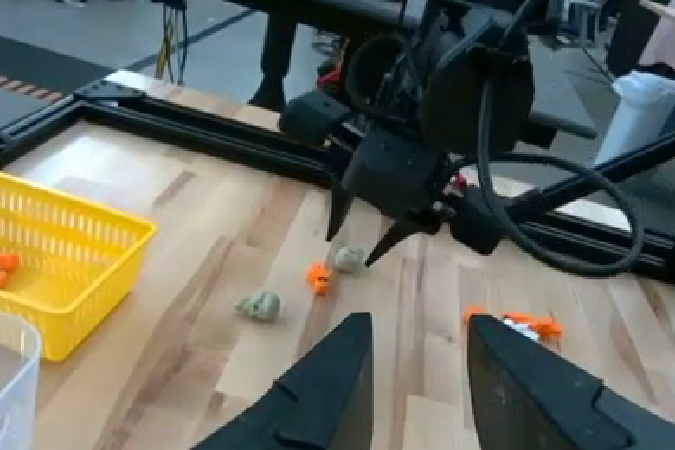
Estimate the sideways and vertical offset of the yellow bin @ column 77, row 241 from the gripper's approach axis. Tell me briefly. You'd move 235 millimetres left and 90 millimetres down.
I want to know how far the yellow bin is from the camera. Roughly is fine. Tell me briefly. Approximately 423 millimetres.
